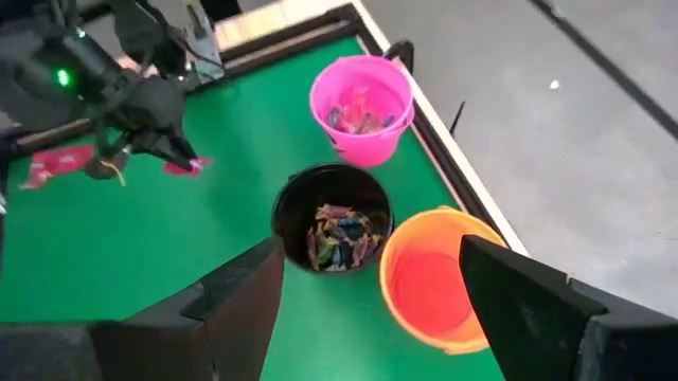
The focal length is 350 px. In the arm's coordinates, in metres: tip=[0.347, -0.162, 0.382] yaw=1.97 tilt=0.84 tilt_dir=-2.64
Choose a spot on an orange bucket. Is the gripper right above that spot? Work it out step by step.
Orange bucket: pixel (440, 280)
Going straight down, the gripper lands at: (383, 340)
Error right in the image: about 0.081 m
Error up in the image: about 0.076 m
Image right, in the arm's axes = (cos(yaw), sin(yaw)) = (cos(1.97), sin(1.97)) = (-0.389, 0.921)
Image up, in the arm's axes = (-sin(yaw), cos(yaw)) = (-0.921, -0.389)
Move = error right * image right + error up * image up = 0.081 * (-0.389, 0.921) + 0.076 * (-0.921, -0.389) = (-0.102, 0.045) m
Goal = tip + move = (0.347, -0.162) + (-0.102, 0.045) = (0.245, -0.117) m
Length of the move = sqrt((-0.102)^2 + 0.045^2) = 0.111 m
Lined up (within 0.02 m)? 0.111 >= 0.02, so no
